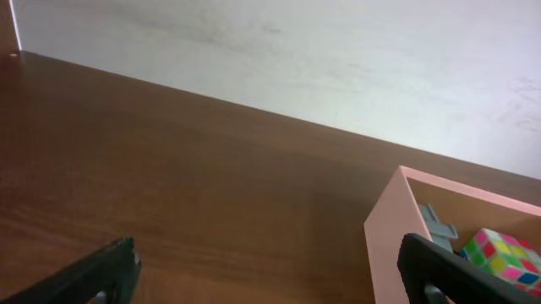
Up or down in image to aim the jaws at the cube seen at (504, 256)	Down
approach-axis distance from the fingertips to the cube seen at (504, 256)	5 inches
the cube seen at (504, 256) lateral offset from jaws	Right: 10 inches
